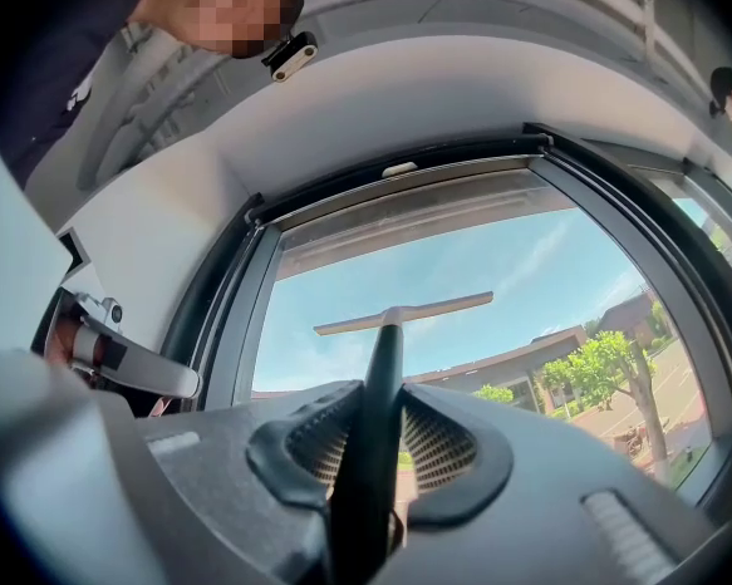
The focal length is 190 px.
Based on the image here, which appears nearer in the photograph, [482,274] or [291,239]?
[482,274]

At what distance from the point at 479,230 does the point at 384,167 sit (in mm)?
235

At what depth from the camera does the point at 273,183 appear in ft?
1.61

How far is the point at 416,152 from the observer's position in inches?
13.55

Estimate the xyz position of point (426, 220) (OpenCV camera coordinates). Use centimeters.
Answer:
(13.6, -16.6, 41.0)

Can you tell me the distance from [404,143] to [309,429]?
582mm

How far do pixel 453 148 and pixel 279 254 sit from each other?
0.48 m

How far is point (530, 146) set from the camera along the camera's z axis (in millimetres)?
293

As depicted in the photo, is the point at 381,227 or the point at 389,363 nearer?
the point at 389,363

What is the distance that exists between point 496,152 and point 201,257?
67.3cm

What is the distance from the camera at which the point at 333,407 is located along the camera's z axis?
0.08 metres

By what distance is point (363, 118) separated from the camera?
37.5cm

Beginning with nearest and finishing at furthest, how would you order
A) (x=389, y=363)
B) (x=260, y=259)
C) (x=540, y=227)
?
(x=389, y=363)
(x=540, y=227)
(x=260, y=259)

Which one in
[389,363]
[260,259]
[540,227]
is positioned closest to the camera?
[389,363]

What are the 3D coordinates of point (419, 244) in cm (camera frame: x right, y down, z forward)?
(11.3, -10.3, 38.9)

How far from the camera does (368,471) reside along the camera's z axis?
0.228ft

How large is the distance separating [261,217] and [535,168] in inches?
26.80

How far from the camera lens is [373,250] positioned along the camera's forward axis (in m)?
0.42

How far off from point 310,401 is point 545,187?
0.58 metres

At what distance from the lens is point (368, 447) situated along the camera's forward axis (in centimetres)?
8.1

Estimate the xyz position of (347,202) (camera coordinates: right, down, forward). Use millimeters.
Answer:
(-50, -229, 465)

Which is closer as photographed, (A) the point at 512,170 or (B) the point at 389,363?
(B) the point at 389,363

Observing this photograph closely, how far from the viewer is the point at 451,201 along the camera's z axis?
408mm
